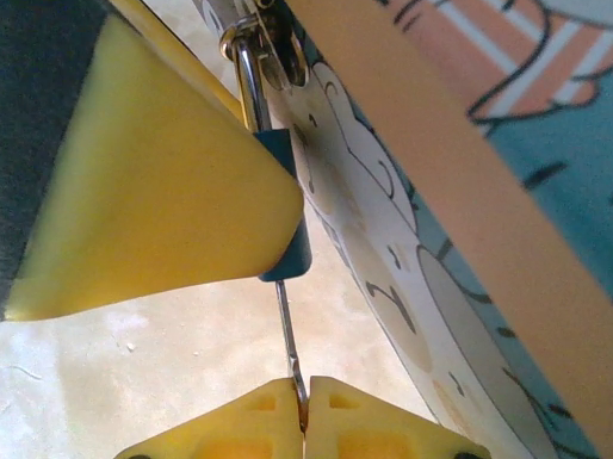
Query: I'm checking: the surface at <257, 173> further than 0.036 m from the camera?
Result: Yes.
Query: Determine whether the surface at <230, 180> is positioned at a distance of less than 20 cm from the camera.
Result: Yes.
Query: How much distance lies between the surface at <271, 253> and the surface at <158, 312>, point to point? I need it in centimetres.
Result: 8.7 cm.
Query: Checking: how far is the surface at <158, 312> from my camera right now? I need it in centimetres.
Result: 14.8 cm.
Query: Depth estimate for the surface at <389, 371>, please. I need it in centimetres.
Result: 12.8 cm.
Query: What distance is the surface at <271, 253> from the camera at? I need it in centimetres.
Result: 7.5 cm.
